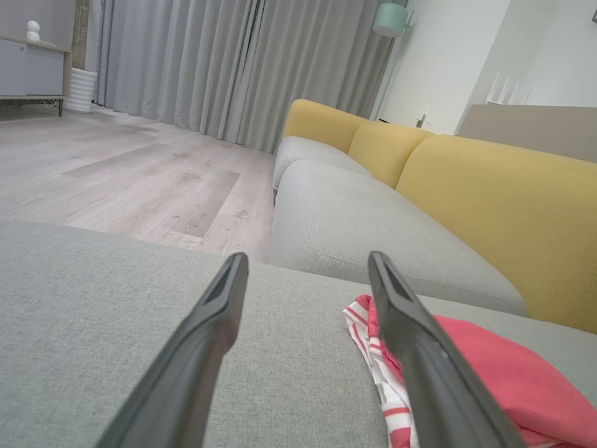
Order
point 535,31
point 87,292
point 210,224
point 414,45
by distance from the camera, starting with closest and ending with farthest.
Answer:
point 87,292 → point 210,224 → point 535,31 → point 414,45

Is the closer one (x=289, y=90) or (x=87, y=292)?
(x=87, y=292)

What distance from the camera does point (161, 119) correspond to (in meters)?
3.402

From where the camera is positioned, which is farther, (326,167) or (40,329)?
(326,167)

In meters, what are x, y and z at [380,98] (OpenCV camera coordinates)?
(0.889, -1.359, 3.301)

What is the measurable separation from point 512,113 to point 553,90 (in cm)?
32.7

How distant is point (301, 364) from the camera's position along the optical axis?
0.239m

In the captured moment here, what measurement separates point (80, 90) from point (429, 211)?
2.929 m

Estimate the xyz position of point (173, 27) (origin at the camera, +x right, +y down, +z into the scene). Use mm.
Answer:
(-1266, -1993, 3122)

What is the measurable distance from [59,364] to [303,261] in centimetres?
44.8

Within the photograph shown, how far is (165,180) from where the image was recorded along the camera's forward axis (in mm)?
1711

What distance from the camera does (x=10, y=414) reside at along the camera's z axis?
15.4 centimetres

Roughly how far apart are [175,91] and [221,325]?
3.795m

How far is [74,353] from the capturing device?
0.653 ft

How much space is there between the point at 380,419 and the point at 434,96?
2.341 meters

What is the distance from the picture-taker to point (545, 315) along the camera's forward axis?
26.23 inches

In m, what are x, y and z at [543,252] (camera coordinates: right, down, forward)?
(0.597, 0.070, 0.710)

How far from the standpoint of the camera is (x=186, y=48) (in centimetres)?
319.2

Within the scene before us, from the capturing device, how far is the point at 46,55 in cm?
203.6

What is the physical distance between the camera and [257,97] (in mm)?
3399

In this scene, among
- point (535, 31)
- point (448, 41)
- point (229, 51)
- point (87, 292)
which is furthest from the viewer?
point (229, 51)

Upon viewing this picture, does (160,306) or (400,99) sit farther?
(400,99)

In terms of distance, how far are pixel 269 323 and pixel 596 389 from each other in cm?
38.4
